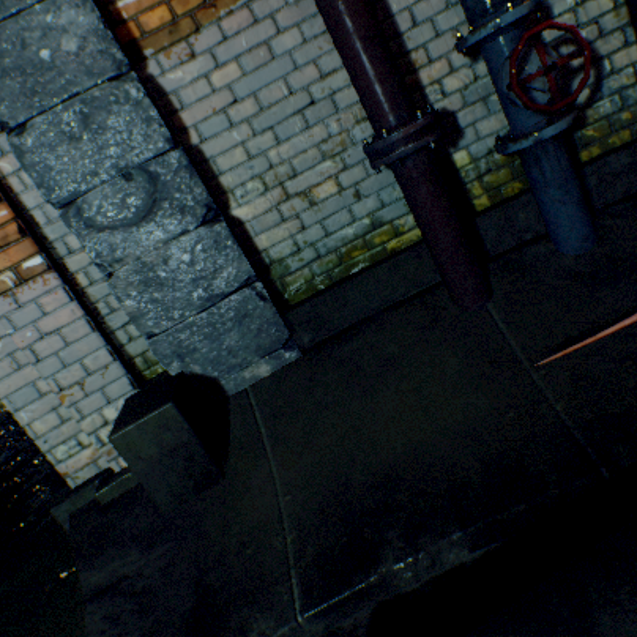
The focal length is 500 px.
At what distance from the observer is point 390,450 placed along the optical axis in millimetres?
2170

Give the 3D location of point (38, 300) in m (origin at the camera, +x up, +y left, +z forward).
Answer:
(0.09, 1.40, 2.62)

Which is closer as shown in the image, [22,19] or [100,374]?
[22,19]

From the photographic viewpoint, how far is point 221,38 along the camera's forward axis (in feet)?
8.23

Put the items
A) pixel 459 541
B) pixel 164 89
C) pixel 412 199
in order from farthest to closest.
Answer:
1. pixel 164 89
2. pixel 412 199
3. pixel 459 541

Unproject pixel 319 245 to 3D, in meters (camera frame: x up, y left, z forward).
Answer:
(0.41, -0.01, 2.83)

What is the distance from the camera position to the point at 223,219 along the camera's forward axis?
2.61 m

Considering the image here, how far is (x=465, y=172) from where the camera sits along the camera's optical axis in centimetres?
268

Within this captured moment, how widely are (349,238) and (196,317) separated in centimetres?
93

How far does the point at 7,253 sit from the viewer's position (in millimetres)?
2547

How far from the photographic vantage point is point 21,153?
2392mm

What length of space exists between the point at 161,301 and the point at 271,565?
138cm

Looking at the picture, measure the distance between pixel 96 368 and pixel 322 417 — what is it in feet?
4.04

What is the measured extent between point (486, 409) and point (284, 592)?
1.05 meters

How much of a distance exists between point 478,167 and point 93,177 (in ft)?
6.39

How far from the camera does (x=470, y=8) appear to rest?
2.13 m

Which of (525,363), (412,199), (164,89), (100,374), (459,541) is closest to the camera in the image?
(459,541)

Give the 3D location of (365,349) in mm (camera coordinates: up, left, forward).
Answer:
(-161, -254, 2669)

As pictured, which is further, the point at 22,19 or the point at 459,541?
the point at 22,19

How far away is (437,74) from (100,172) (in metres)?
1.74

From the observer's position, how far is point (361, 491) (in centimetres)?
206

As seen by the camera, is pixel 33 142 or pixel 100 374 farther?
pixel 100 374

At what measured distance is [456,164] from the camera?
8.75ft
